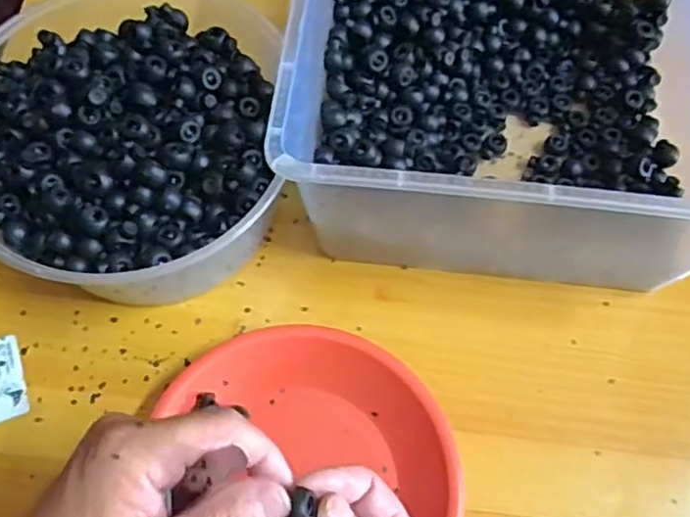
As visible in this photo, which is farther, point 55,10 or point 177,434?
point 55,10

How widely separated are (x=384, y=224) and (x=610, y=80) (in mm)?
233

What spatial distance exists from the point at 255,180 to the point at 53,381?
19.6 centimetres

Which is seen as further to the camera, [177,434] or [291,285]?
[291,285]

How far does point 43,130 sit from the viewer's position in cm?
41.1

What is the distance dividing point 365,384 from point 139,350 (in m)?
0.158

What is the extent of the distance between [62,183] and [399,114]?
0.240 m

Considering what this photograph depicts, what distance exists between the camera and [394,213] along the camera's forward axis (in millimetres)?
431

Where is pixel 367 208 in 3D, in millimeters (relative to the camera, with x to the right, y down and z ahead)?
(13, -31, 424)

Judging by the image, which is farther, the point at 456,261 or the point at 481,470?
the point at 456,261

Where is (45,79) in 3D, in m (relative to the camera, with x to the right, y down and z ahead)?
(-0.196, -0.115, 0.425)

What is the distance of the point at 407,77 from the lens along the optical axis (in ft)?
1.597

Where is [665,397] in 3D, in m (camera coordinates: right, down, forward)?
(0.213, 0.094, 0.442)

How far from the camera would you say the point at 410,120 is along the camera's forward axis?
1.603ft

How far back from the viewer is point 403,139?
0.472 meters

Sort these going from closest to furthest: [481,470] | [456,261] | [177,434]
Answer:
1. [177,434]
2. [481,470]
3. [456,261]

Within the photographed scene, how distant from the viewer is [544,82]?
53.0cm

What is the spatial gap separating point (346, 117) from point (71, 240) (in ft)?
0.638

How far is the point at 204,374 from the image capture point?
41.8 centimetres

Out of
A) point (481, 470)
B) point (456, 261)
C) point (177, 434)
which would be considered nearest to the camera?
point (177, 434)

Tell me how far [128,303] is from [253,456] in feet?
0.707

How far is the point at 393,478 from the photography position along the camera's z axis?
41.1 centimetres

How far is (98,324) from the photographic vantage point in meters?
0.451
